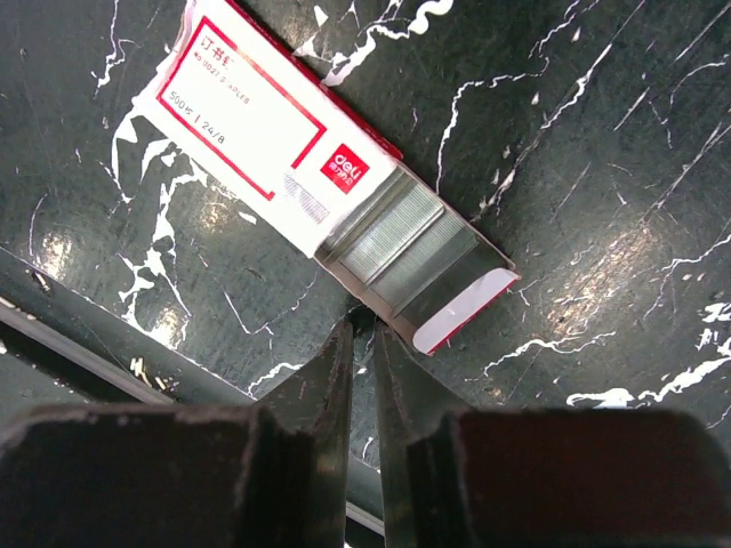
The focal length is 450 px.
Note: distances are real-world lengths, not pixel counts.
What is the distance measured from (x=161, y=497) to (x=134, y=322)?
153mm

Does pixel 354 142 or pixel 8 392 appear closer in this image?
pixel 354 142

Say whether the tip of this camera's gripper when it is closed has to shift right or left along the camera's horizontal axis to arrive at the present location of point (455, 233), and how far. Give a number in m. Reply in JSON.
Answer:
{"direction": "right", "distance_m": 0.026}

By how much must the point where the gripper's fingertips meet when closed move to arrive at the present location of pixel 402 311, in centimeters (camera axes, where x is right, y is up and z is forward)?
(1.2, 0.9, -0.7)

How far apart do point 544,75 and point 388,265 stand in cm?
6.7

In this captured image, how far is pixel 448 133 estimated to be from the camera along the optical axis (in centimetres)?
12.5

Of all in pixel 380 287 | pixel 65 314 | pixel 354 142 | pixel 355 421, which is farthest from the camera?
pixel 65 314

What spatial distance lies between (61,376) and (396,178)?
0.16 metres

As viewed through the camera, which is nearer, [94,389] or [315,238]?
[315,238]

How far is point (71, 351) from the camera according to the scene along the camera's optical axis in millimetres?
194

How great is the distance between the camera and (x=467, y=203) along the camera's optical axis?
132 mm

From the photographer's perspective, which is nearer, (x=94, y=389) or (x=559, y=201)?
(x=559, y=201)

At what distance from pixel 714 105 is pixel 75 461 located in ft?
0.49

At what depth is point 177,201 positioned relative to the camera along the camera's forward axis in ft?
0.48

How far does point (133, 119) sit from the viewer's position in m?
0.14

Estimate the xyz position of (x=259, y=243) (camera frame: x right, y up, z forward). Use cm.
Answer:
(-3.6, 1.2, 14.7)

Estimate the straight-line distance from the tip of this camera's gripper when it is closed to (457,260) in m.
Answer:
0.04

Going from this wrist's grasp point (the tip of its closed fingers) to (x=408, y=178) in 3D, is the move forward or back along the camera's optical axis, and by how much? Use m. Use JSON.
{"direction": "back", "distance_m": 0.024}

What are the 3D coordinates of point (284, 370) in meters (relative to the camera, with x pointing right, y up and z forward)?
(-0.031, -0.034, 0.165)

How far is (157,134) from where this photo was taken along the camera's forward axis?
138mm

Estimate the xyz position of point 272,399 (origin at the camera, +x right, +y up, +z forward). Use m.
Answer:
(-0.019, -0.023, 0.086)

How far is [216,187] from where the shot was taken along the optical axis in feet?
0.47

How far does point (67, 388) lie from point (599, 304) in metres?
0.20

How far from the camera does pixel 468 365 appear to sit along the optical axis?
15.2 cm

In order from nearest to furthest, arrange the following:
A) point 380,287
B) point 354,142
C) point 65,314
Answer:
point 354,142
point 380,287
point 65,314

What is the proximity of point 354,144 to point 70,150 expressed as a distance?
9.7 centimetres

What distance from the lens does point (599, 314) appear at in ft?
0.46
